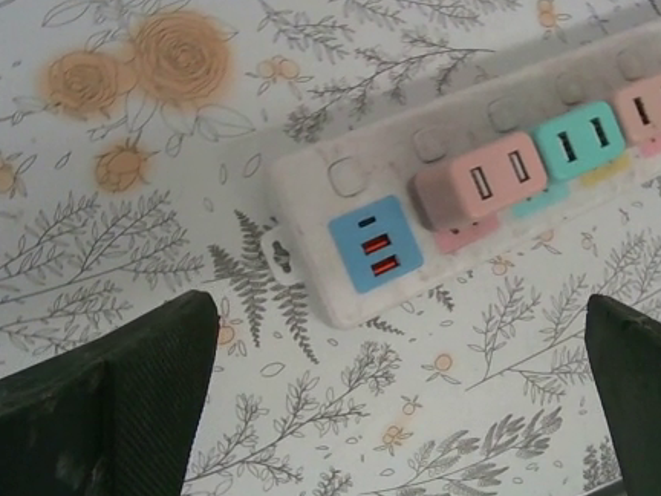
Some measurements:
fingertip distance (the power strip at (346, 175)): 117 mm.
